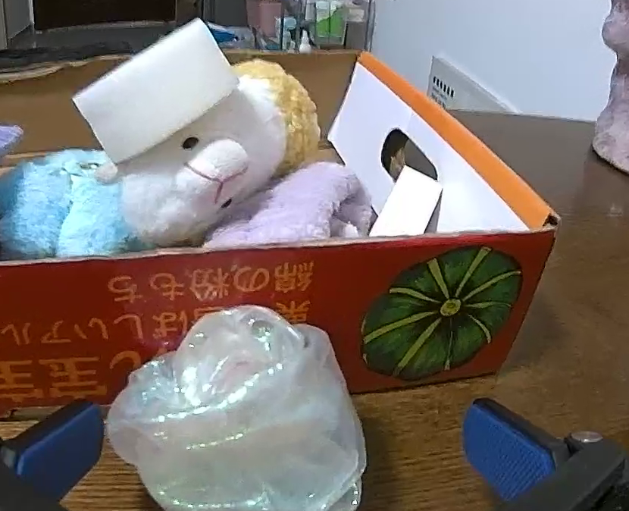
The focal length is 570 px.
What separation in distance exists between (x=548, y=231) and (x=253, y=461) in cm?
12.1

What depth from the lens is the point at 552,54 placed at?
0.90m

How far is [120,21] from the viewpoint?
13.701ft

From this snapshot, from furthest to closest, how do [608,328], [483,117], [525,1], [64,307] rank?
[525,1], [483,117], [608,328], [64,307]

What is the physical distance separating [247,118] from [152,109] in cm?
4.6

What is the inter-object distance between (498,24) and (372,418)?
1.08m

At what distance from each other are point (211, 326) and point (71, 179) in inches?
5.64

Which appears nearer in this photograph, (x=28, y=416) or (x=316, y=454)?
(x=316, y=454)

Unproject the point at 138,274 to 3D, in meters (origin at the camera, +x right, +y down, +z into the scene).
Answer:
(-0.048, 0.005, 0.151)

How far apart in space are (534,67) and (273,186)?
2.964ft

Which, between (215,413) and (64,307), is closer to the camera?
(215,413)

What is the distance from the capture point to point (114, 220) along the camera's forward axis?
0.23m

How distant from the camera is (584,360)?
23.3cm

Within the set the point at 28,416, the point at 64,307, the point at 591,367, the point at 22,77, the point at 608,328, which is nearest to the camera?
the point at 64,307

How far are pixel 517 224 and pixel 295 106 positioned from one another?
11.7 centimetres

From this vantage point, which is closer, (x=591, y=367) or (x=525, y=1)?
(x=591, y=367)

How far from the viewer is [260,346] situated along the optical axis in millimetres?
142

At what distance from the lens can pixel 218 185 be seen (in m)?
0.20

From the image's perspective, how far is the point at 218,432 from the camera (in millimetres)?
129

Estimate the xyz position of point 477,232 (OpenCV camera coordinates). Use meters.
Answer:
(0.052, -0.007, 0.174)

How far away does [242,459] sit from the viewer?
13.1 cm

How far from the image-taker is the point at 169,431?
0.421ft

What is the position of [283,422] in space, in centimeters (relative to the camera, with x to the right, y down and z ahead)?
(-0.7, 4.0, 13.3)
